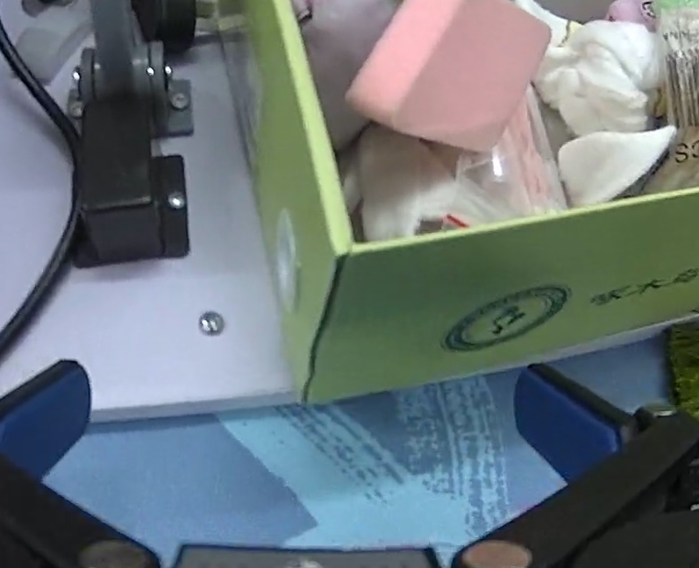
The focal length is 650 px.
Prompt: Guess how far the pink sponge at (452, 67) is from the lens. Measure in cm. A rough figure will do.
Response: 16

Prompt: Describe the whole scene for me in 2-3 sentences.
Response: An open green box full of white soft items, clear packaging and a pink block sits partly on a white board, next to a black and grey bracket with a cable. Below the board is a blue surface with lighter brush-like patterns. Two gripper fingers with blue pads reach in from the lower left and lower right.

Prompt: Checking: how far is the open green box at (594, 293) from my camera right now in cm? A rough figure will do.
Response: 17

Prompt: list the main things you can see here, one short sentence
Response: There's an open box filled with assorted soft items and packets, a black bracket with a cable beside it, a white board, a blue patterned surface and two gripper fingers.

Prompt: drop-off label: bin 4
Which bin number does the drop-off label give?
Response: The drop-off label says bin 4.

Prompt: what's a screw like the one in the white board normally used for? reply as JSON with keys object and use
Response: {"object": "screw", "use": "fastening parts together"}

